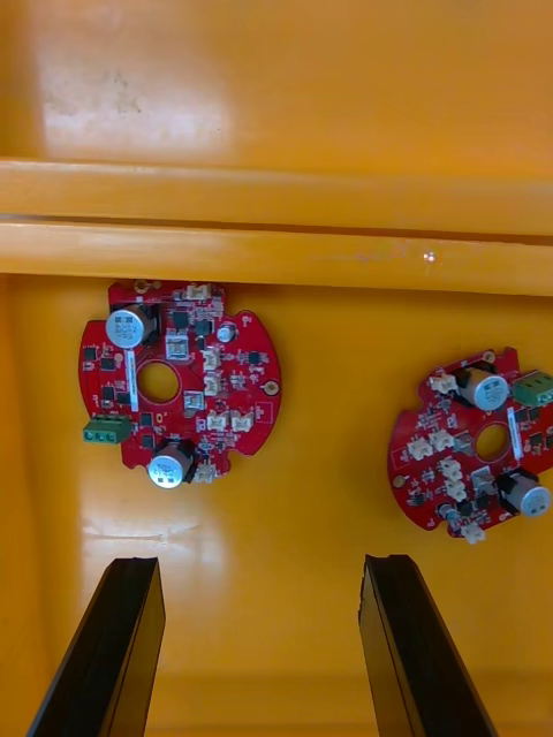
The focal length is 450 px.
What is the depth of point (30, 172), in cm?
12.3
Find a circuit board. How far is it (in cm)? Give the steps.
Position in the image: (229, 382)
Endpoints: (80, 373), (280, 388)
Size in the image = √((280 - 80)² + (388 - 373)²) = 201 px
True size ≈ 8.9 cm
Depth = focal length · true size / size in the image = 450 · 8.9 / 201 = 19.9 cm
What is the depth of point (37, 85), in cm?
17.2
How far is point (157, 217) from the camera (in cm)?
12.7
